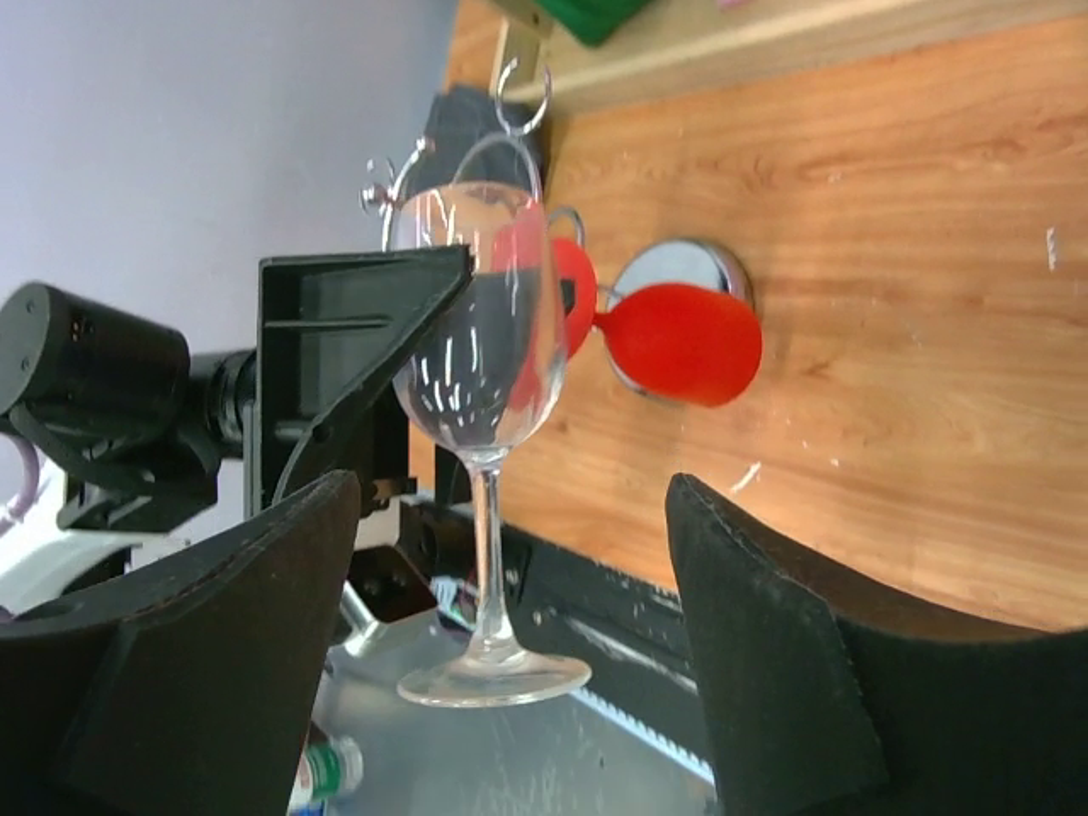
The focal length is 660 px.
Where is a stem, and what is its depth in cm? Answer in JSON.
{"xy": [493, 641], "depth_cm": 23.6}
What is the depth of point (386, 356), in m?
0.222
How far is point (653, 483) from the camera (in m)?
0.592
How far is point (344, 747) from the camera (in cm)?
86.3
